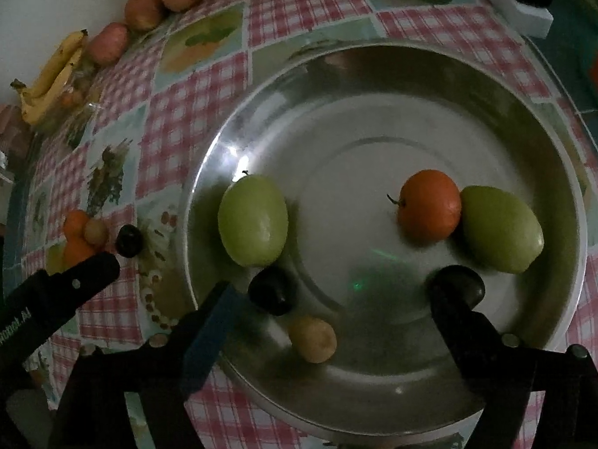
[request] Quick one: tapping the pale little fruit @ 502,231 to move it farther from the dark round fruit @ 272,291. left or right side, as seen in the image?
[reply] left
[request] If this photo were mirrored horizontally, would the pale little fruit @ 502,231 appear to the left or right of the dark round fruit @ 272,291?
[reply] left
